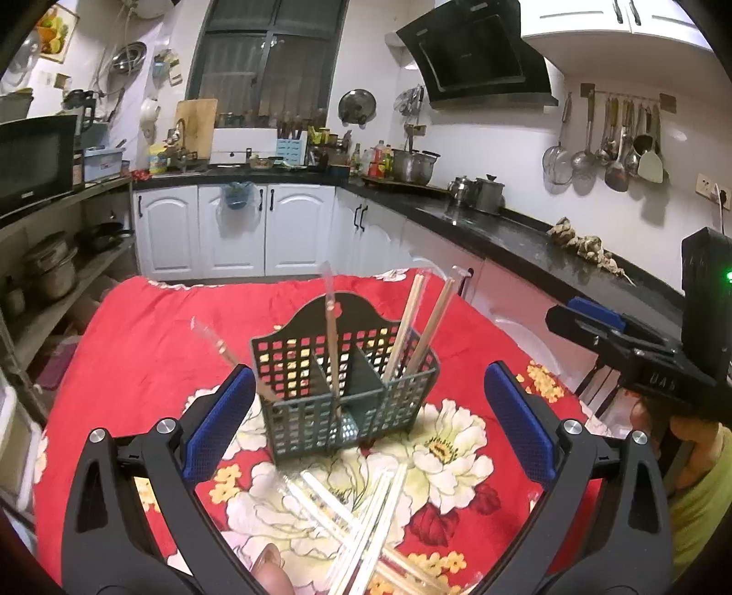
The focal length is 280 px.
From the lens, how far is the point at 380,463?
26.7 centimetres

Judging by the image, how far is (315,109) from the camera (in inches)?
73.51

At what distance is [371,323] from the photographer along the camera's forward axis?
30.4 cm

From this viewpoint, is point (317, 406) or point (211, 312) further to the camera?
point (211, 312)

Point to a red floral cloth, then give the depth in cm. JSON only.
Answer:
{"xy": [151, 329], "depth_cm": 38.0}

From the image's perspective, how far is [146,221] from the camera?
1.24m

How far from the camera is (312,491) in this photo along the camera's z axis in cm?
22.4

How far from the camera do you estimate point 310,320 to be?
0.27 m

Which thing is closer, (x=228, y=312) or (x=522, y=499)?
(x=522, y=499)

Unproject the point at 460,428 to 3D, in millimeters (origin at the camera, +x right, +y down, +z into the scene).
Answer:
(122, 176, 319)

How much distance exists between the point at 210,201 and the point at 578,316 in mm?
1669

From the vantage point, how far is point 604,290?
0.42m

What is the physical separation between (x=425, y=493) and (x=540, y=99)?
4.282 ft

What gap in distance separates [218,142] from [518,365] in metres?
2.18

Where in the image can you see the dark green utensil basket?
(344, 389)

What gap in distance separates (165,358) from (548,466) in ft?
1.48

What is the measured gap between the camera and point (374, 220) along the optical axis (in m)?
1.19

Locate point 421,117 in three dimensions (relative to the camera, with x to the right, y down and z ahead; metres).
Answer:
(0.391, -1.224, 1.686)

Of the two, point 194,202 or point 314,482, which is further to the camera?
point 194,202
